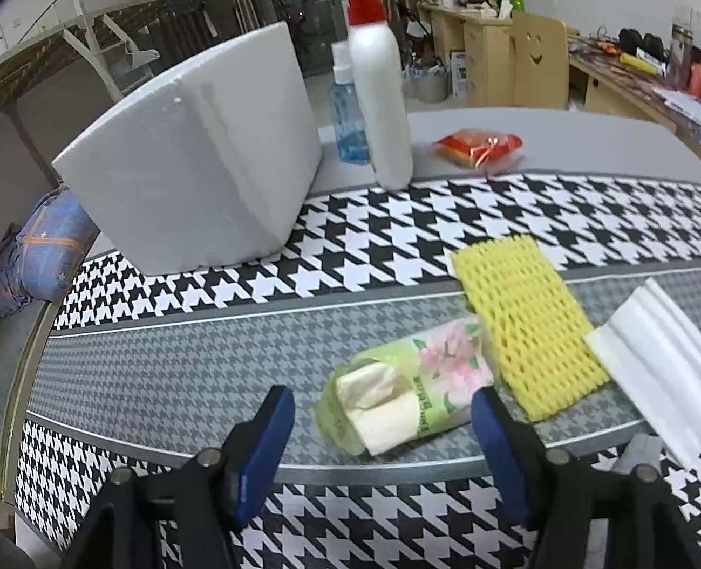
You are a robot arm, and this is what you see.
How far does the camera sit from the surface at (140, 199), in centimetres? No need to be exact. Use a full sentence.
The distance between the lens and the surface at (140, 199) is 21 cm.
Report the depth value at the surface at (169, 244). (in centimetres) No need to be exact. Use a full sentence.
From where the picture was taken, the surface at (169, 244) is about 25 cm away.
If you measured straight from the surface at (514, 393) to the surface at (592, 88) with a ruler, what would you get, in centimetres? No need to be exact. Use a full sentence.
The real-world distance between the surface at (514, 393) and the surface at (592, 88) is approximately 89 cm.
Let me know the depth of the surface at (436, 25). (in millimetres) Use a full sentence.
The distance between the lens and the surface at (436, 25) is 1950 mm.
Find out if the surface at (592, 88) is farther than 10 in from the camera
Yes.
